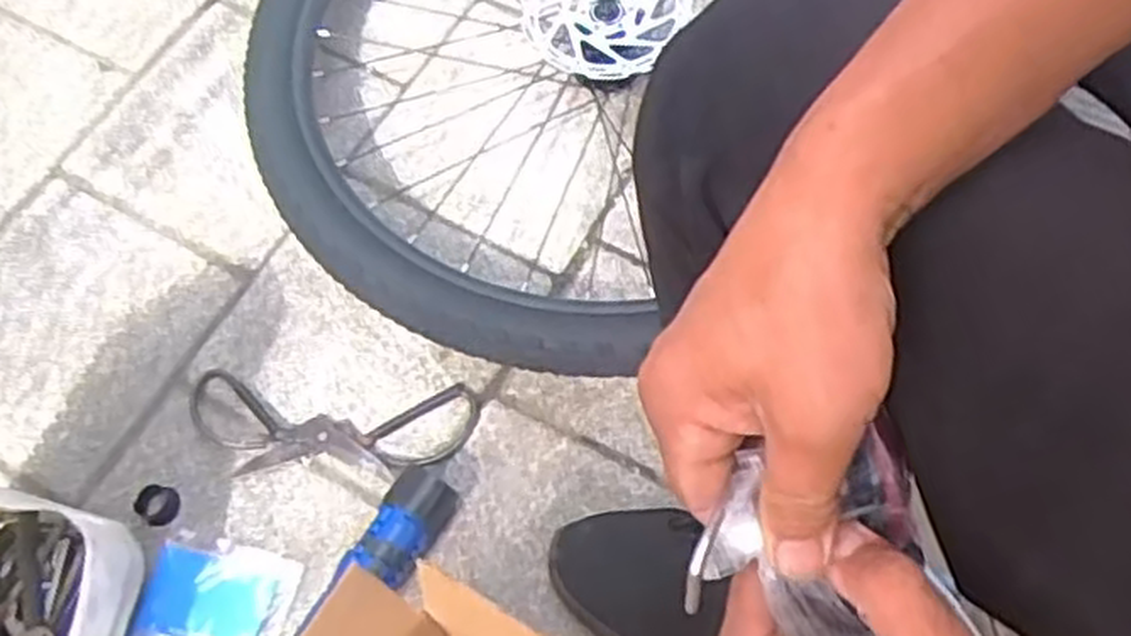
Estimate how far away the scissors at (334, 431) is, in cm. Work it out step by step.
Edges: (189, 410), (477, 426)
True span across the line of sight ≈ 24.4 cm
Apparent span = √((477 - 189)² + (426 - 410)²) = 288 px
Focal length ≈ 980 px
Depth = focal length · true span / apparent span = 980 · 24.4 / 288 = 83.0 cm
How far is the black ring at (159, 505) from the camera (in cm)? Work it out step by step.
Edges: (132, 505), (181, 505)
True span across the line of sight ≈ 4.0 cm
Apparent span = 181 - 132 = 49 px
Depth = focal length · true span / apparent span = 980 · 4.0 / 49 = 80.0 cm
